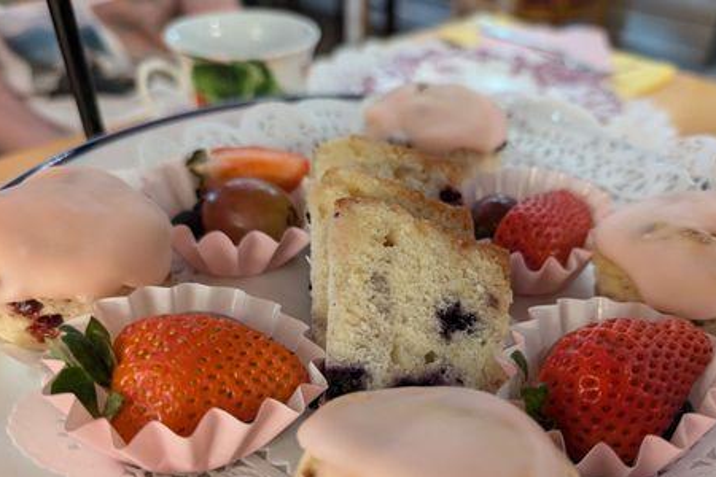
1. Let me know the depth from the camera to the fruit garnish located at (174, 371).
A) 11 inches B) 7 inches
A) 11 inches
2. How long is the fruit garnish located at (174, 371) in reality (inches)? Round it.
2 inches
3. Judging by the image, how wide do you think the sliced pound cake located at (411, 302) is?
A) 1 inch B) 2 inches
B) 2 inches
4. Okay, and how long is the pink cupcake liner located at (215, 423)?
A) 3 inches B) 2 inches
A) 3 inches
